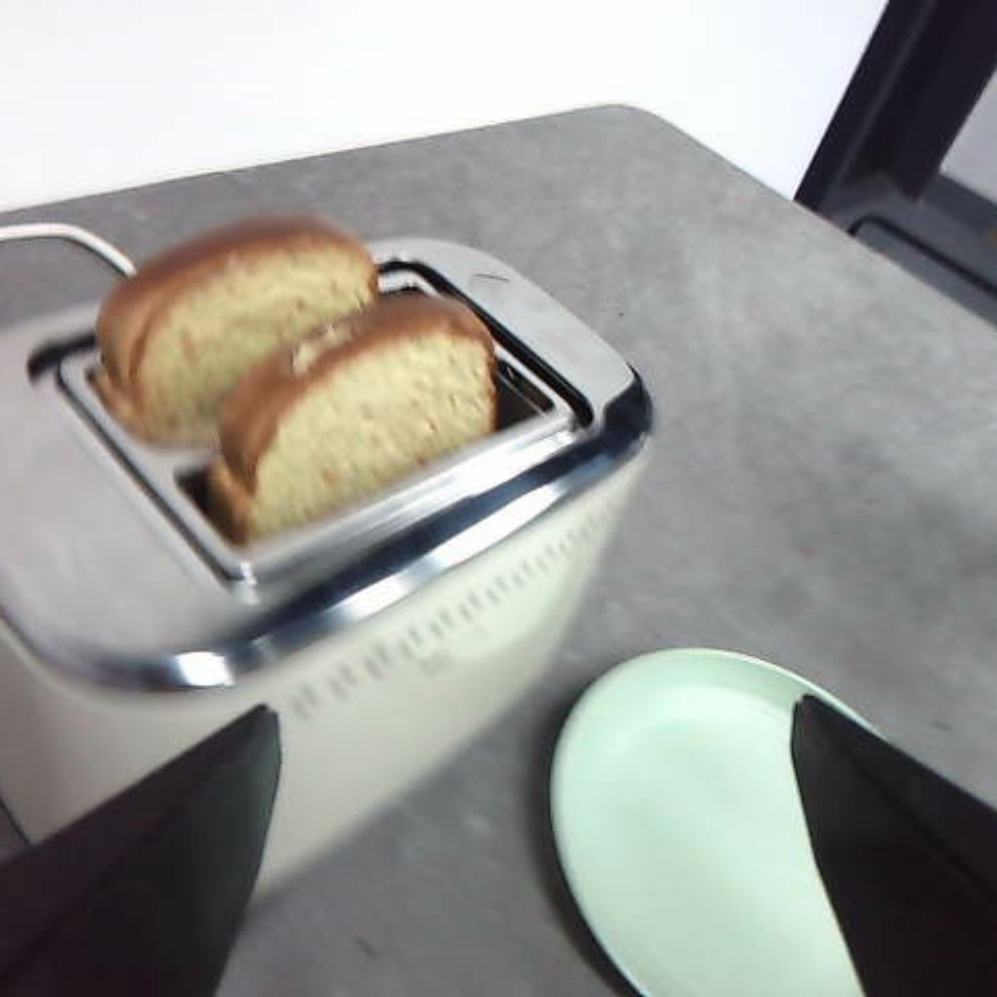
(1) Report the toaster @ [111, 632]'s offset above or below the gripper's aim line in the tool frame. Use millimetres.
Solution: down: 49 mm
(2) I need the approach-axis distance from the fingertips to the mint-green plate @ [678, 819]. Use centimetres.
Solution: 27.3 cm
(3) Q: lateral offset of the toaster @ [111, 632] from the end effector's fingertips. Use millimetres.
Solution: left: 113 mm
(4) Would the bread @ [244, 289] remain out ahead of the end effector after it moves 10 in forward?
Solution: no
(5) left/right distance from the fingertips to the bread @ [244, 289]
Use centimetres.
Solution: left: 9.8 cm
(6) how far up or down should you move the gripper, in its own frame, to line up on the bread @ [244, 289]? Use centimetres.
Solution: up: 2.7 cm
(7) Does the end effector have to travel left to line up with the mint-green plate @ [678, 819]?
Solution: no
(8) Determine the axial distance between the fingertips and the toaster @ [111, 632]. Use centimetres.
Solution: 11.6 cm
